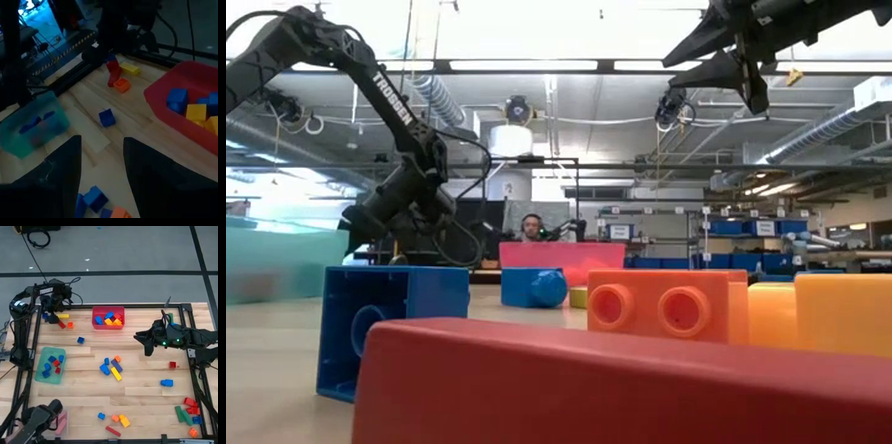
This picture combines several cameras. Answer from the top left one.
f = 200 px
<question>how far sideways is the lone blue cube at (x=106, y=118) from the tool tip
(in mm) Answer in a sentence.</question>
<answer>The lateral offset of the lone blue cube at (x=106, y=118) from the gripper fingertips is 37 mm to the right.</answer>
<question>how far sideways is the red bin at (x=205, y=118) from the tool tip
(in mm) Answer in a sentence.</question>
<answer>The lateral offset of the red bin at (x=205, y=118) from the gripper fingertips is 193 mm to the right.</answer>
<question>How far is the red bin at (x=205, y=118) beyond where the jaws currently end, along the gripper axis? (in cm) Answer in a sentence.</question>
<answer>Projected onto the approach axis, the distance from the fingertips to the red bin at (x=205, y=118) comes to 21.1 cm.</answer>
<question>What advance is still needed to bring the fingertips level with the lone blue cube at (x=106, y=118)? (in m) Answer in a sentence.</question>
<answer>The fingertips would draw even with the lone blue cube at (x=106, y=118) after a forward move of 0.328 m.</answer>
